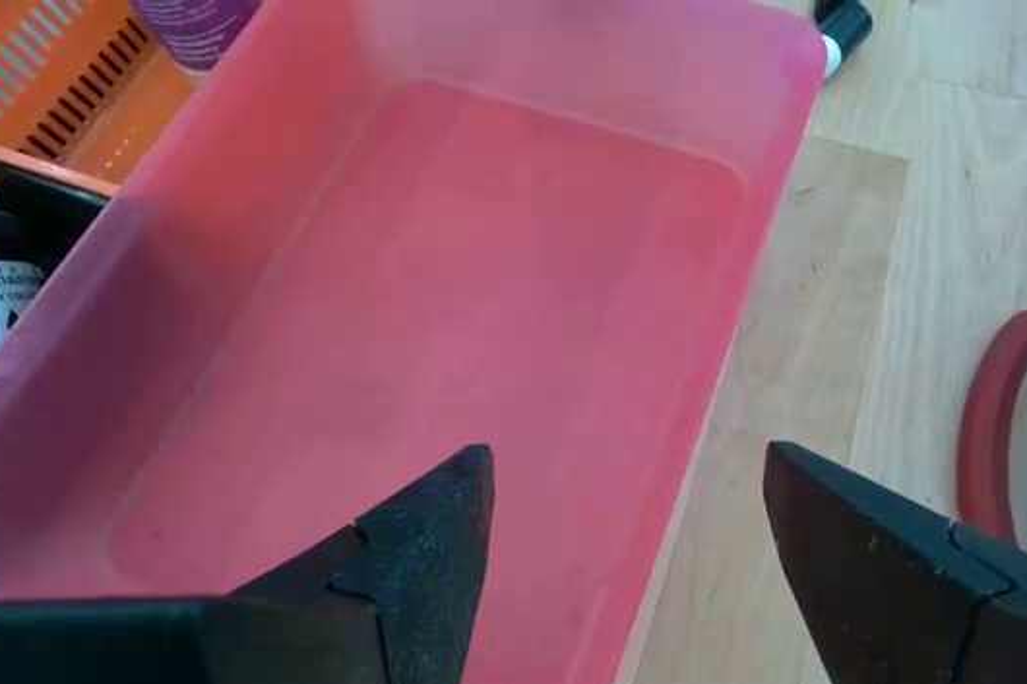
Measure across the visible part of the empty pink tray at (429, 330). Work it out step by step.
Real span ~ 20.6 cm
Opposite edges: (74, 249), (721, 370)
Span in the image = sqrt((721 - 74)**2 + (370 - 249)**2) = 658 px
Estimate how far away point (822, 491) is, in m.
0.086
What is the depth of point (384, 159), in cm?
26.7
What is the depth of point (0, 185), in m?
0.212
